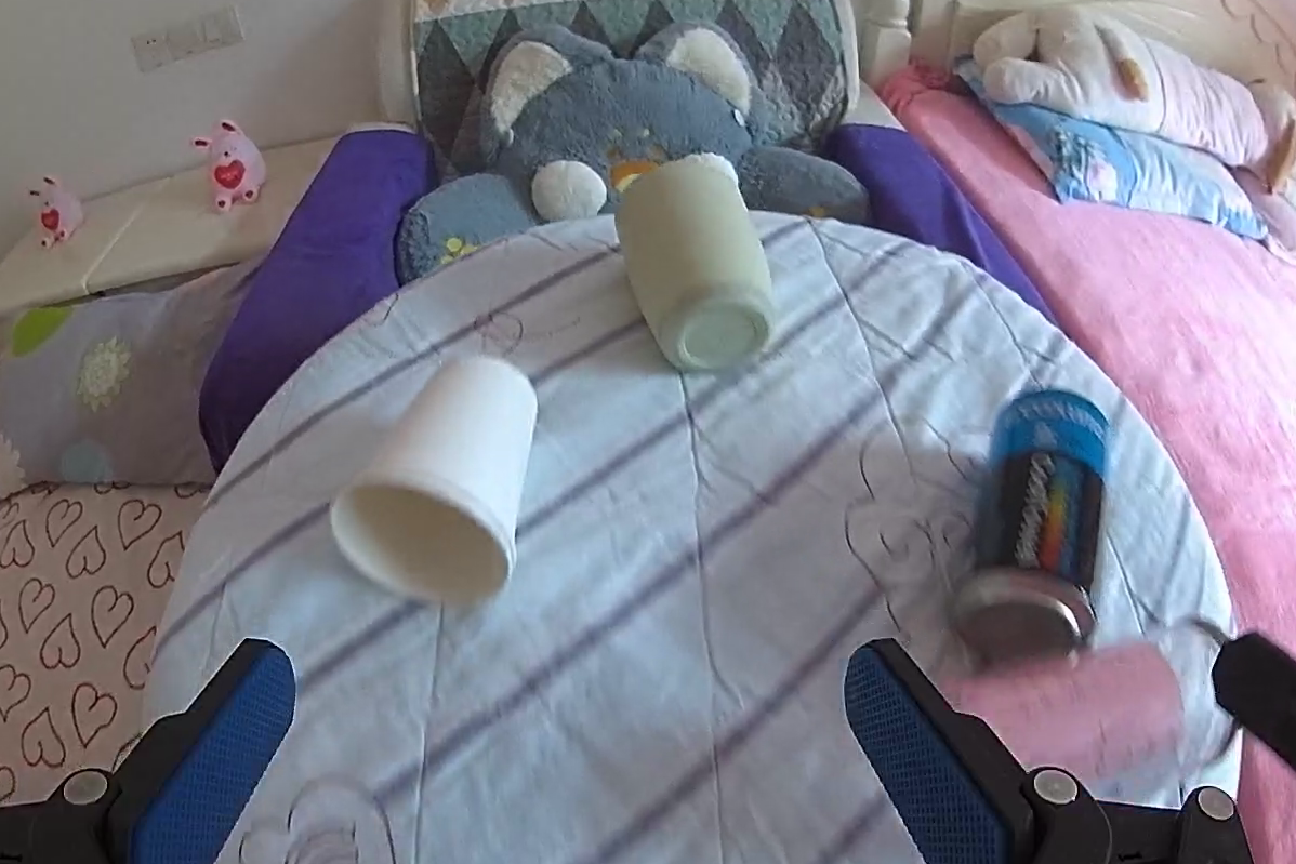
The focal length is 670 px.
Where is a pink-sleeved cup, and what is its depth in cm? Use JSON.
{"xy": [1067, 715], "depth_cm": 15.5}
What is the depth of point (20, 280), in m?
1.043
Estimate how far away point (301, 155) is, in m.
1.141
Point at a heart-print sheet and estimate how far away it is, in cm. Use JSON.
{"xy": [28, 607], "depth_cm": 76.1}
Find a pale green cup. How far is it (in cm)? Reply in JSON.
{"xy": [693, 271], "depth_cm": 31.2}
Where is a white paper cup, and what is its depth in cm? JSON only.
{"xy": [438, 488], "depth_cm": 22.4}
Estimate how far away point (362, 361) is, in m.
0.372
